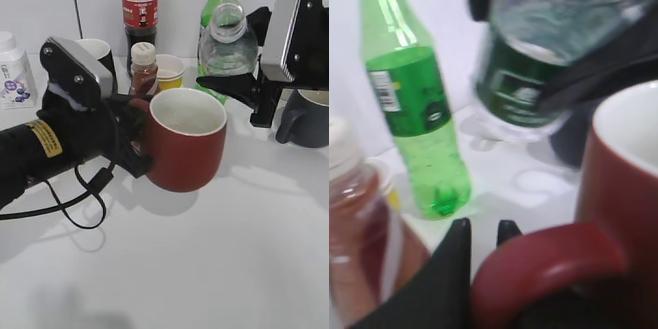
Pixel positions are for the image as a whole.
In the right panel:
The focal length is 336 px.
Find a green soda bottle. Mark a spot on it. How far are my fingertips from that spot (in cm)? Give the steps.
Where the fingertips would meet: at (483, 251), depth ≈ 12.0 cm
Green soda bottle: at (413, 110), depth ≈ 26.6 cm
Forward = object depth - fingertip depth = 26.6 - 12.0 = 14.6 cm
Right of the fingertips ≈ -5.2 cm
Down from the fingertips ≈ -6.8 cm
Total distance = √(forward² + right² + down²) = √(14.6² + (-5.2)² + (-6.8)²) = 16.9 cm
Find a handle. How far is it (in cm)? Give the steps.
Pixel: (547, 263)
Edge pixels: (471, 298), (612, 236)
Size in pixels = √((612 - 471)² + (298 - 236)²) = 154 px
True size ≈ 3.5 cm
Distance = focal length × true size / size in pixels = 336 × 3.5 / 154 = 7.6 cm
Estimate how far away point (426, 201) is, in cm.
30.9
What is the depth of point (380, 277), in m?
0.153
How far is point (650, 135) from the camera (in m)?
0.119
